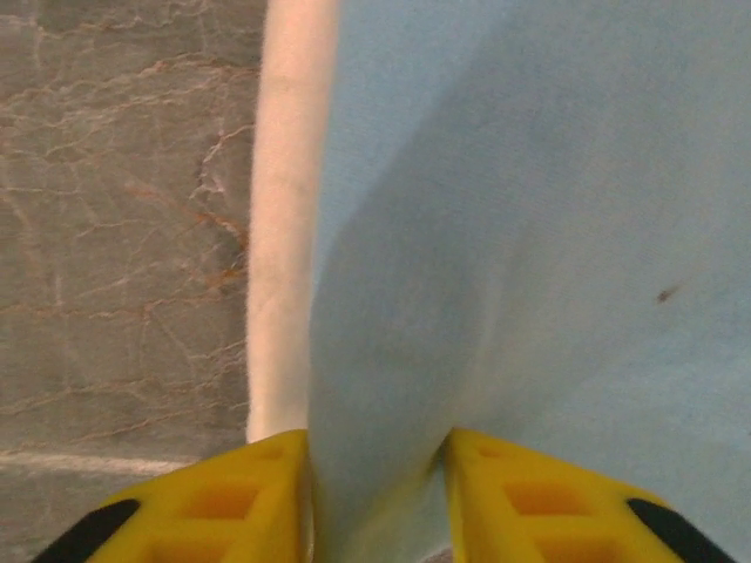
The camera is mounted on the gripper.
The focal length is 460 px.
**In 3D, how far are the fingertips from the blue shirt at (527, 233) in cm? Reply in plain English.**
The blue shirt at (527, 233) lies roughly 6.8 cm from the fingertips.

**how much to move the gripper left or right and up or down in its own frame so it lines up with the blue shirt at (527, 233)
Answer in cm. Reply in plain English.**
To line the gripper up with the blue shirt at (527, 233) in its own frame, it should move 3.9 cm right and 2.9 cm up.

